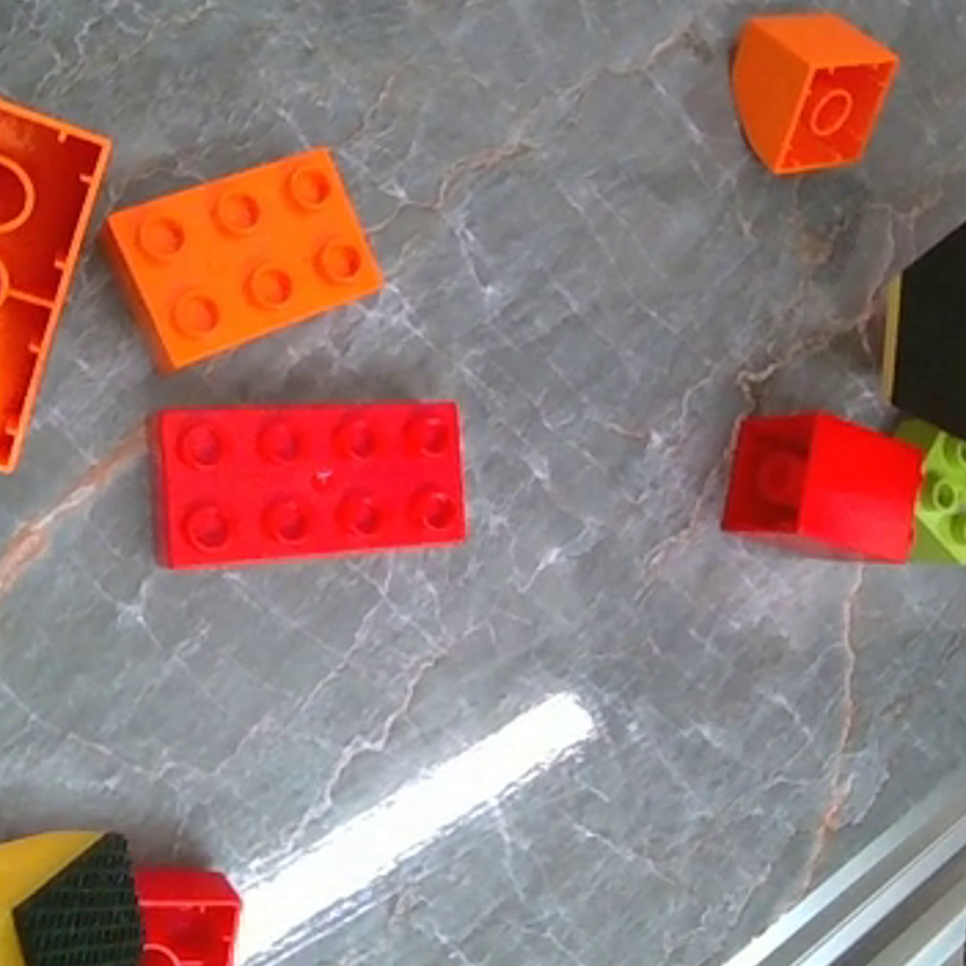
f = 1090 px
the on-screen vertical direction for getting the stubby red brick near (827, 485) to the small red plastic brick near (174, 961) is down
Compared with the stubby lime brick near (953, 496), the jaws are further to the left in the image.
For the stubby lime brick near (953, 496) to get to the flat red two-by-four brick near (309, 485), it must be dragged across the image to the left.
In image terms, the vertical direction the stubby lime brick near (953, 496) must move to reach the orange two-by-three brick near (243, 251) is up.
